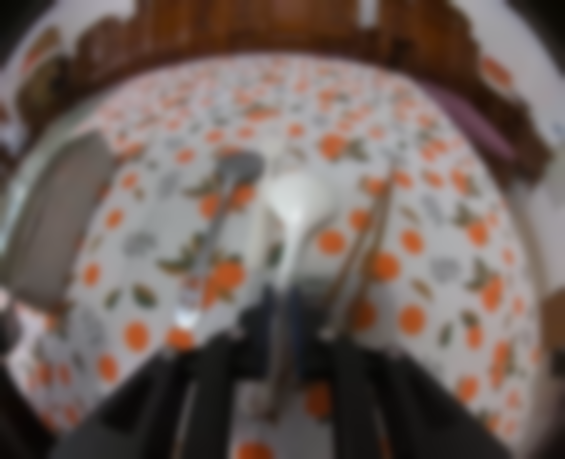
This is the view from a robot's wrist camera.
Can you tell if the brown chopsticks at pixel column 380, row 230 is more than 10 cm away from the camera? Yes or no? yes
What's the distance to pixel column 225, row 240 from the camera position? The camera is separated from pixel column 225, row 240 by 15.0 cm.
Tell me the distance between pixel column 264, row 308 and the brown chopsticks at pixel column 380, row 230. The vector from pixel column 264, row 308 to the brown chopsticks at pixel column 380, row 230 has a length of 10.8 cm.
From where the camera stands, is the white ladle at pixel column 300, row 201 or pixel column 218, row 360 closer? Between pixel column 218, row 360 and the white ladle at pixel column 300, row 201, the nearer to the camera turns out to be pixel column 218, row 360.
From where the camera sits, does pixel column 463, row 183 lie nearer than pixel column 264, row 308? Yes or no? no
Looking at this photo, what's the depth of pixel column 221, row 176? The camera is separated from pixel column 221, row 176 by 18.2 cm.
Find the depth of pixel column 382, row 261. The camera sees pixel column 382, row 261 at a depth of 14.2 cm.
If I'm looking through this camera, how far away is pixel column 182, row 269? Pixel column 182, row 269 is at a depth of 13.9 cm.
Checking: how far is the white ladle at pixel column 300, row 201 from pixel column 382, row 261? As the crow flies, the white ladle at pixel column 300, row 201 to pixel column 382, row 261 is 7.3 cm.
